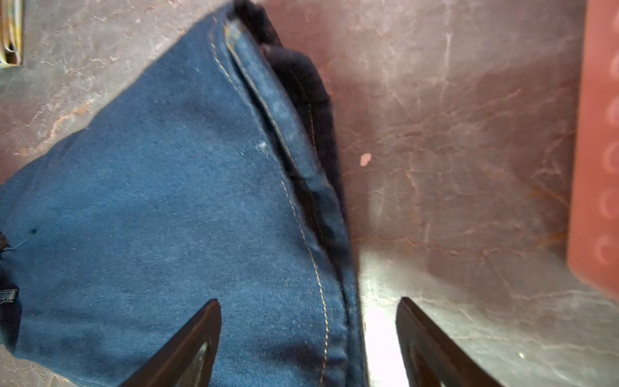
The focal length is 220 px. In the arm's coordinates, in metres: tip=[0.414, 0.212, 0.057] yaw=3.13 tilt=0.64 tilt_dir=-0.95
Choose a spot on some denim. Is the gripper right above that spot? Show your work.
Denim: pixel (181, 206)
Spot straight below the gripper: (327, 282)
Error right in the picture ≈ -0.086 m
Error up in the picture ≈ 0.041 m
Picture right, in the arm's axes = (cos(yaw), sin(yaw)) = (cos(3.13), sin(3.13)) = (-1.000, 0.012)
Picture up, in the arm's axes = (-sin(yaw), cos(yaw)) = (-0.012, -1.000)
Move = error right × picture right + error up × picture up = -0.086 × (-1.000, 0.012) + 0.041 × (-0.012, -1.000) = (0.086, -0.042) m
Target = tip + move = (0.414, 0.212) + (0.086, -0.042) = (0.500, 0.170) m
Distance to move = √(0.086² + (-0.042)²) = 0.096 m
Lined up (within 0.02 m)? 0.096 ≥ 0.02, so no
